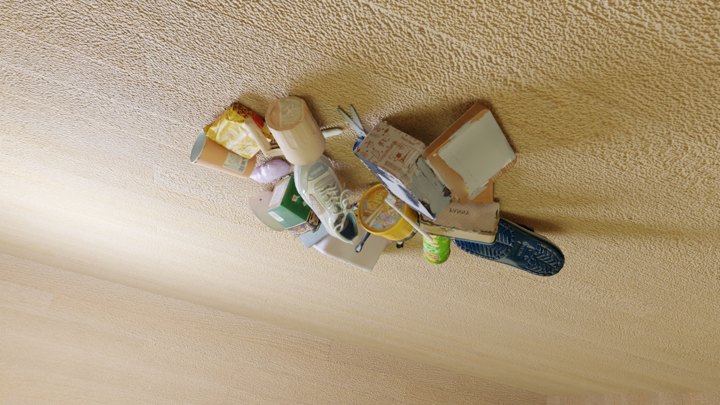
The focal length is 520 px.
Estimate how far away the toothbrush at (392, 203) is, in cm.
108.4
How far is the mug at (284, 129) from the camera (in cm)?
94.1
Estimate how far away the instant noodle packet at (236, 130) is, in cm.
101.9
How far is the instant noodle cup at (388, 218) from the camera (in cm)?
116.0
